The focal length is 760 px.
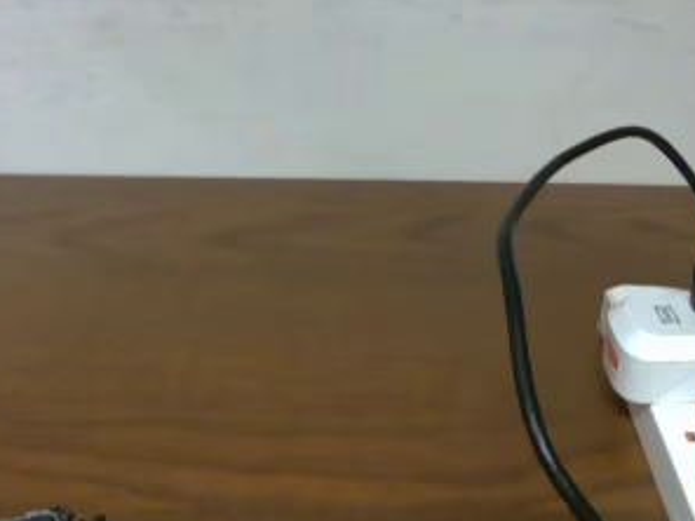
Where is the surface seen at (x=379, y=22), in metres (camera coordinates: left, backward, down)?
(-0.025, -0.565, -0.173)

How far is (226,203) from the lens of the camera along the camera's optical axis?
586 millimetres

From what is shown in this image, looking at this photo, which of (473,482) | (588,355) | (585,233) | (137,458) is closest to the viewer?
(473,482)

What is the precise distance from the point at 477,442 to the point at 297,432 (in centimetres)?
8.3

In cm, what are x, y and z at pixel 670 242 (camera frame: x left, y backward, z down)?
(-21.7, -48.7, -1.2)

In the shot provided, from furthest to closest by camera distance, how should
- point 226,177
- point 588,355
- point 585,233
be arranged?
point 226,177 → point 585,233 → point 588,355

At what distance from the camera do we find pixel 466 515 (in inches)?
11.92

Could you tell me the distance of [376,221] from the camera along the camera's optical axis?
543mm

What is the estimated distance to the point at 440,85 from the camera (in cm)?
58.2

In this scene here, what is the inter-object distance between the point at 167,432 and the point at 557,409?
183mm

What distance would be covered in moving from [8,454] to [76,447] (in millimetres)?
29

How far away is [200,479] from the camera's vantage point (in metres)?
0.334

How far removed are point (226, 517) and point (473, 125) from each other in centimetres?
38.1

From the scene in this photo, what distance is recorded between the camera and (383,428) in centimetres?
35.4

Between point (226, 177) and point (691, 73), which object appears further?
point (226, 177)

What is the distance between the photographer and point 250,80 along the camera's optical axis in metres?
0.598

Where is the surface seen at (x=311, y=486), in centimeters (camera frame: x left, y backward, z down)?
(1.4, -32.4, 9.6)

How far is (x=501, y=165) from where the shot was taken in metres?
0.609

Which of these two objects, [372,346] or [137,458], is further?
[372,346]

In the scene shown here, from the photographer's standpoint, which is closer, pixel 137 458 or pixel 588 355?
pixel 137 458

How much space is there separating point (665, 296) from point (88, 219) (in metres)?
0.404

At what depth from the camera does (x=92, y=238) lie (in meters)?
0.546

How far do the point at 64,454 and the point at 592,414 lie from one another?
242 millimetres
